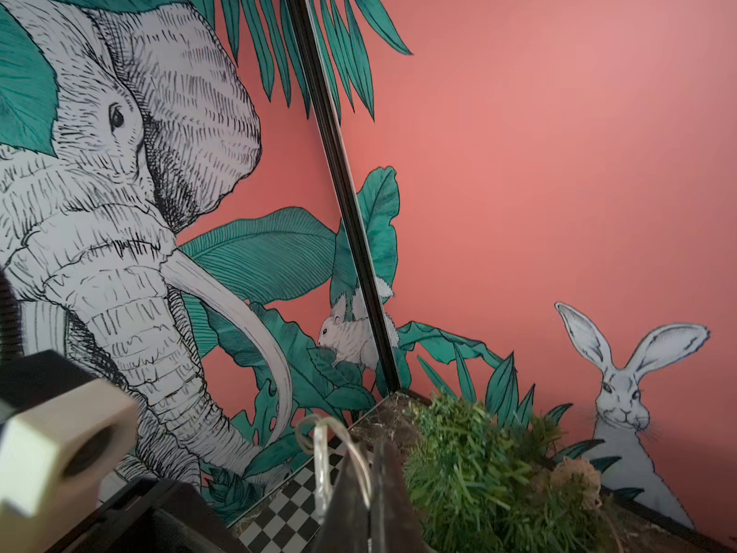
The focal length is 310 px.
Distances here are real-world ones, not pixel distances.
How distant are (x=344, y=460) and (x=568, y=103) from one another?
0.489 meters

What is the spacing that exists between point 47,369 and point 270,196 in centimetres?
59.8

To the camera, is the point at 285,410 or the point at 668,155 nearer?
the point at 668,155

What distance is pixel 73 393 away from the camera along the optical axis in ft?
0.373

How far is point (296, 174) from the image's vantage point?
71.2 cm

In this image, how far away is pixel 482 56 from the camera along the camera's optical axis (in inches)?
18.35

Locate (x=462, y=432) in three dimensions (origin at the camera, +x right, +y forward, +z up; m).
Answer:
(0.055, 0.181, -0.086)

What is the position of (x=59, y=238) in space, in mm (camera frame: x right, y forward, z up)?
(-478, 474, 54)

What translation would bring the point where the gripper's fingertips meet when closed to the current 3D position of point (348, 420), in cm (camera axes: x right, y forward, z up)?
(-5.3, 75.1, -31.7)

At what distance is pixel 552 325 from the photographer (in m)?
0.513

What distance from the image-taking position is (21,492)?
0.318 ft

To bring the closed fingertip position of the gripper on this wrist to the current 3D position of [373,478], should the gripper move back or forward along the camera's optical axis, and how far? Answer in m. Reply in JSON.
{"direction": "back", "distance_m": 0.017}

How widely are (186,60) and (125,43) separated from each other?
8.8 centimetres

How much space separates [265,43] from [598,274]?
738mm

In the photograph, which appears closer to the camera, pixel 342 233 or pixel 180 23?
pixel 180 23

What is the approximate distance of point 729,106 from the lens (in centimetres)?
31.1

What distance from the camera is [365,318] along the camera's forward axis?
0.864m

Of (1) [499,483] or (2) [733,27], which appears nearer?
(1) [499,483]

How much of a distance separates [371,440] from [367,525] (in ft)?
2.383

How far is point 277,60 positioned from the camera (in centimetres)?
67.6

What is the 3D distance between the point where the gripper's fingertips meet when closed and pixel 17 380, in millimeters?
128

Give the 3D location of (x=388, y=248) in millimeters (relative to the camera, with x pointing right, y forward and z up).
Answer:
(50, 755, 63)

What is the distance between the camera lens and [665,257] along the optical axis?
0.380m

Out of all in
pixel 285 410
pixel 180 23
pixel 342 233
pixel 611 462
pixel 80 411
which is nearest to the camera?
pixel 80 411

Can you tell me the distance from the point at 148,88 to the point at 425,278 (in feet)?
2.014

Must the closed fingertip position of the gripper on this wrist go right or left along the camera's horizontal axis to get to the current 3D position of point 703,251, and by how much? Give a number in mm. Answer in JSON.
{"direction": "right", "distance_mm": 380}

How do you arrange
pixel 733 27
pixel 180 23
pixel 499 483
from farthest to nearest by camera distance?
pixel 180 23 → pixel 733 27 → pixel 499 483
